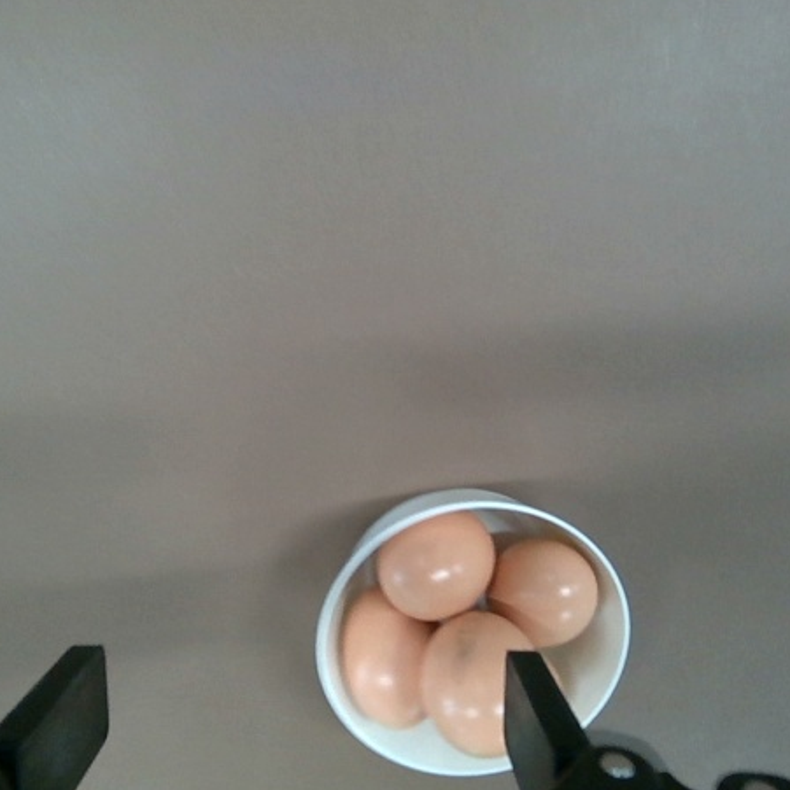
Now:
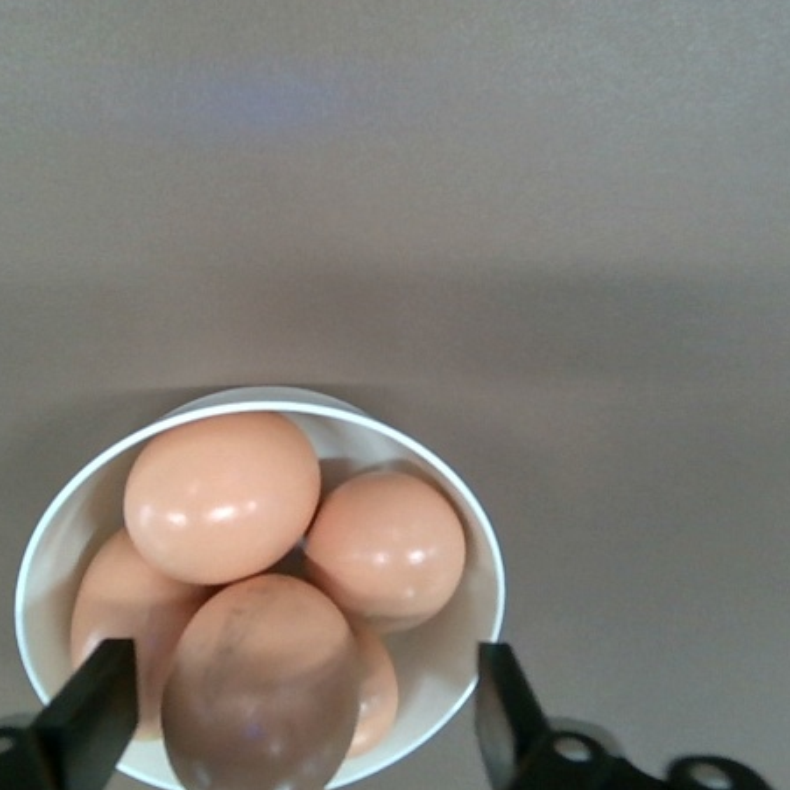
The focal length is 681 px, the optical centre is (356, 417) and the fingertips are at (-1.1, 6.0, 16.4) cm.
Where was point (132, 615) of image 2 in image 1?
[386, 647]
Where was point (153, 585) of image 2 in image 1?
[398, 627]
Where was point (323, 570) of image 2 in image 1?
[505, 605]
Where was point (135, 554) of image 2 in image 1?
[387, 607]
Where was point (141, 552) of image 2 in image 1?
[393, 604]
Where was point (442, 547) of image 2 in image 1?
[581, 584]
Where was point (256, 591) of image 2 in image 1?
[469, 620]
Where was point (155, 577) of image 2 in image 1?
[399, 621]
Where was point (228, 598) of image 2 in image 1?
[452, 627]
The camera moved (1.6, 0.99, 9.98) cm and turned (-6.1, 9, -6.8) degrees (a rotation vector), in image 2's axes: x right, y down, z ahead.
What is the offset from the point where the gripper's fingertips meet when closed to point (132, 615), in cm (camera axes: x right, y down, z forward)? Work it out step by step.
Same point in image 1: (386, 647)
Lens distortion: small
With the camera's turn undone = (386, 647) rotated by (6.1, -9, 6.8) degrees = (257, 566)
Parallax in x = 257 - 132 = 125 px
Pixels from centre = 257 - 356 = -99 px
Depth = (focal length * move right - pixels from centre * move ahead) / parallax = (681 * 1.6 - (-99) * 9.98) / 125 = (1089.6 - (-988.02)) / 125 = 2077.62 / 125 = 16.6 cm
Right of the camera = (x - centre x) * depth / focal length = (132 - 356) * 16.6 / 681 = -5.5 cm
Down from the camera = (y - centre y) * depth / focal length = (615 - 417) * 16.6 / 681 = 4.8 cm
From the fingertips = (right, down, depth) - fingertips = (-5.5, 4.8, 16.6) - (-1.1, 6.0, 16.4) = (-4.4, -1.2, 0.2) cm
Between the fingers? maybe
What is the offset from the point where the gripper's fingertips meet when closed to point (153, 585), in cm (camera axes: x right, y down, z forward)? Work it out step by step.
Same point in image 1: (398, 627)
Lens distortion: small
With the camera's turn undone = (398, 627) rotated by (6.1, -9, 6.8) degrees = (271, 548)
Parallax in x = 271 - 153 = 118 px
Pixels from centre = 271 - 356 = -85 px
Depth = (focal length * move right - pixels from centre * move ahead) / parallax = (681 * 1.6 - (-85) * 9.98) / 118 = (1089.6 - (-848.3)) / 118 = 1937.9 / 118 = 16.4 cm
Right of the camera = (x - centre x) * depth / focal length = (153 - 356) * 16.4 / 681 = -4.9 cm
Down from the camera = (y - centre y) * depth / focal length = (585 - 417) * 16.4 / 681 = 4.0 cm
From the fingertips = (right, down, depth) - fingertips = (-4.9, 4.0, 16.4) - (-1.1, 6.0, 16.4) = (-3.8, -2.0, 0.0) cm
Between the fingers? no
